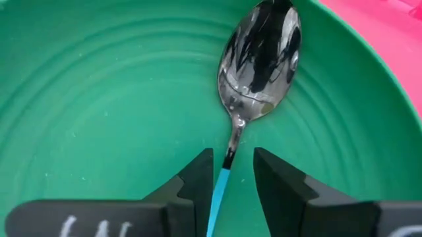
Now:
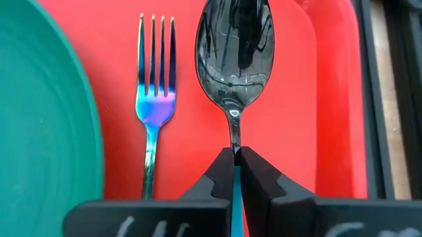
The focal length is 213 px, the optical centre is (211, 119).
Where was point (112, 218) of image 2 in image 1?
on the gripper
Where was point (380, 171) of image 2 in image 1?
out of view
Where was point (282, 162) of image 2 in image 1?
out of view
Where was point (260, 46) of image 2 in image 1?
moved
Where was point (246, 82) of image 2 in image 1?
moved
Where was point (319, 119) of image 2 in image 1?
out of view
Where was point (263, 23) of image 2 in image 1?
moved
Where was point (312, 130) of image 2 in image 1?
out of view
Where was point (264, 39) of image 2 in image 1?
moved
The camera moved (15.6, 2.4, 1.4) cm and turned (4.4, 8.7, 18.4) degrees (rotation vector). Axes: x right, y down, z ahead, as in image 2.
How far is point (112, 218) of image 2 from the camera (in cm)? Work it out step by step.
Same point in image 1: it moves with the camera, so can't triangulate
Depth ≈ 3.5 cm
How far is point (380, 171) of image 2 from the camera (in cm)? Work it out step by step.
Same point in image 1: out of view, so can't triangulate
Depth ≈ 14.1 cm
